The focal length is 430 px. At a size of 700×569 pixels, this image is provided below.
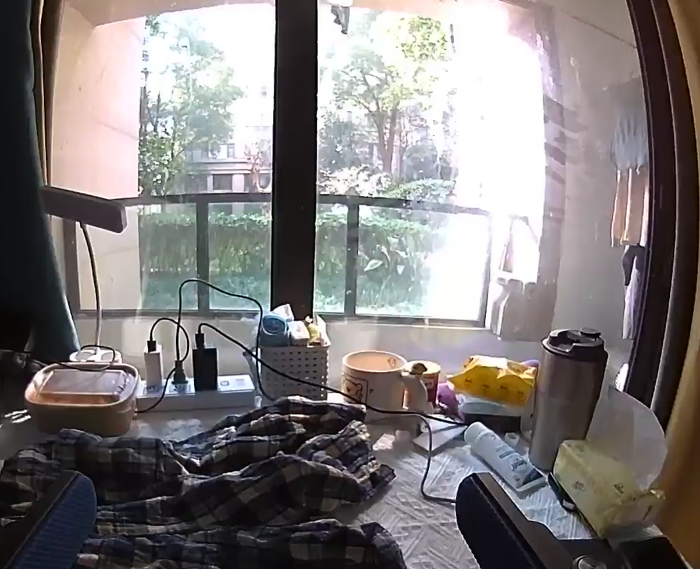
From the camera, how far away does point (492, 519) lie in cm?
8.4

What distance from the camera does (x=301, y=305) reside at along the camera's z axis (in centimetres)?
70.7

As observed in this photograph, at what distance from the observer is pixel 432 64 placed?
0.702m

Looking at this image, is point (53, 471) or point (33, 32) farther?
point (33, 32)

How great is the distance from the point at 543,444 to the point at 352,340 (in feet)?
1.376

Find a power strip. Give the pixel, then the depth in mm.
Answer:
(195,399), 606 mm

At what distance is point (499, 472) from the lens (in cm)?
45.6

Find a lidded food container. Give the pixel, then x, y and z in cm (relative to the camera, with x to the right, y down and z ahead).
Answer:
[82,395], at (-36.0, 14.2, 48.0)

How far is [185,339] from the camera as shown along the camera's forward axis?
25.47 inches

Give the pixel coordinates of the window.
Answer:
(296, 155)

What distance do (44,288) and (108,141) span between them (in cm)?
29.8

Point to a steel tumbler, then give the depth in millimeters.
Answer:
(567,398), 448 millimeters

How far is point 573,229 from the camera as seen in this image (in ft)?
2.616

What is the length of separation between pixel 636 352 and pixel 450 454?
25.68 inches

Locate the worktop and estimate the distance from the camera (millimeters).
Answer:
[427, 508], 398 millimeters

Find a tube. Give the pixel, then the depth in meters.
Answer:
[501,454], 0.468 meters

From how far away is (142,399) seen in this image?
0.574 metres

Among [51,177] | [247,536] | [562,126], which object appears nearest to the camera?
[247,536]

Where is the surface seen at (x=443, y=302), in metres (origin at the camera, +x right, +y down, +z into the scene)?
(0.181, 0.032, 0.808)

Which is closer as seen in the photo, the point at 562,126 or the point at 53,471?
the point at 53,471

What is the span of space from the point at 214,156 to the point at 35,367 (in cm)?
46.6

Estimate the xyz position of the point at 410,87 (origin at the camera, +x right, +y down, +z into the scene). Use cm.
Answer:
(11.8, -35.3, 70.5)

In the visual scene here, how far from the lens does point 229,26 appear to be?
66.9cm
